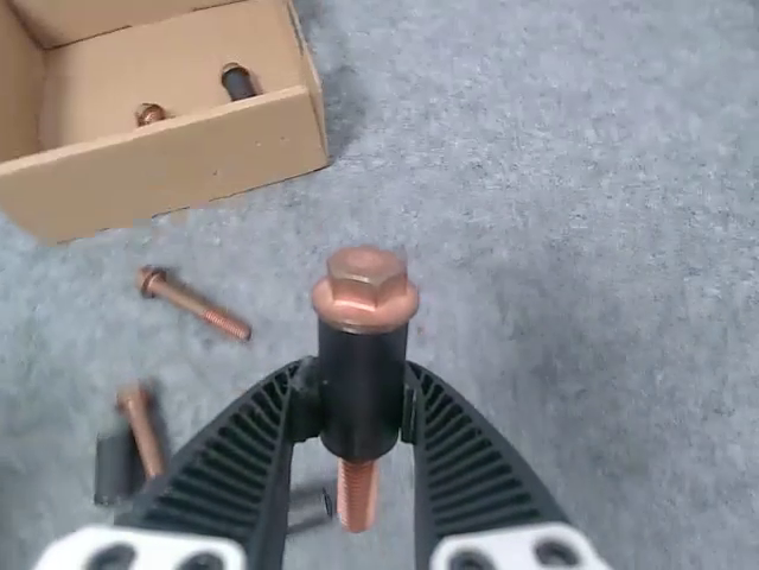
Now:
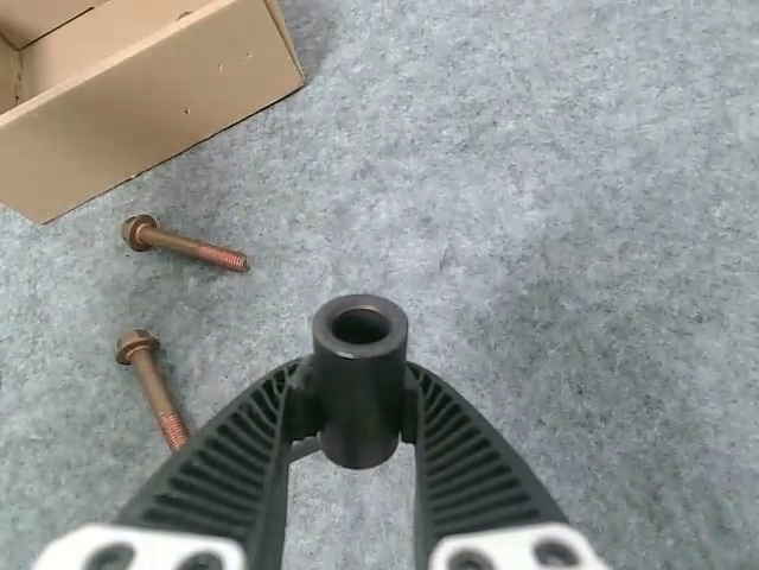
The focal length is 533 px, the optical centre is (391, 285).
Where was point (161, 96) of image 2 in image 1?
[195, 161]
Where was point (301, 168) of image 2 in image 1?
[312, 248]
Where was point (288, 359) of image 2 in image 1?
hidden
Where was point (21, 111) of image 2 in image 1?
[60, 155]
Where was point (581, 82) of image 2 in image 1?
[571, 227]
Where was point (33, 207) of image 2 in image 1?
[45, 232]
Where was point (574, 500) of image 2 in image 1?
out of view
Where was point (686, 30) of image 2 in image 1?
[666, 200]
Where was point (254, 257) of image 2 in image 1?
[256, 328]
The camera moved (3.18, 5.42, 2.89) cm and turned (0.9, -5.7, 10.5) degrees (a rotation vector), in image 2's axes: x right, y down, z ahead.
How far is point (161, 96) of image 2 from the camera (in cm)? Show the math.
In image 1: (195, 161)
Lens distortion: small
Without the rotation = (195, 161) rotated by (-0.9, 5.7, -10.5) degrees = (236, 205)
Disparity in y = 205 − 96 = 109 px
Pixels from centre = 205 − 285 = -80 px
Depth = (focal length × move down − pixels from centre × move ahead) / disparity = (533 × 5.42 − (-80) × 2.89) / 109 = (2888.86 − (-231.2)) / 109 = 3120.06 / 109 = 28.6 cm
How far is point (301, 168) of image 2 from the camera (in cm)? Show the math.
In image 1: (312, 248)
Lens distortion: small
Without the rotation = (312, 248) rotated by (-0.9, 5.7, -10.5) degrees = (361, 267)
Disparity in y = 267 − 168 = 99 px
Pixels from centre = 267 − 285 = -18 px
Depth = (focal length × move down − pixels from centre × move ahead) / disparity = (533 × 5.42 − (-18) × 2.89) / 99 = (2888.86 − (-52.02)) / 99 = 2940.88 / 99 = 29.7 cm
